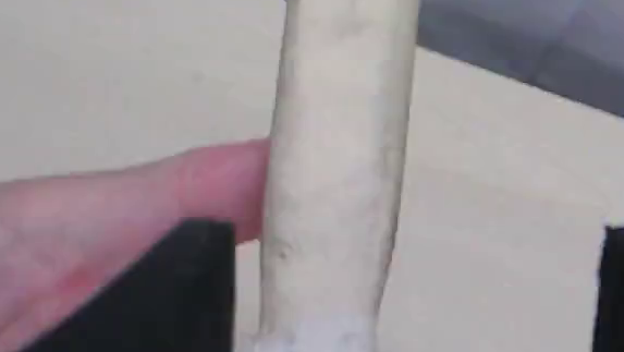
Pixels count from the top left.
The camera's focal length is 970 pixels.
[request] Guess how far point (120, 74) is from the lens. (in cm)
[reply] Around 36.7 centimetres.
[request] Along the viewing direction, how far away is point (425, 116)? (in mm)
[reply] Around 360 millimetres.
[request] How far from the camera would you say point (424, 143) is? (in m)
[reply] Around 0.355 metres.
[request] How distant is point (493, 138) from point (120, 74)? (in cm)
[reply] Around 14.0 centimetres.
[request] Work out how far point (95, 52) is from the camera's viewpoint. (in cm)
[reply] Around 37.0 centimetres.
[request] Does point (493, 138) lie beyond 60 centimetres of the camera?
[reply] No.
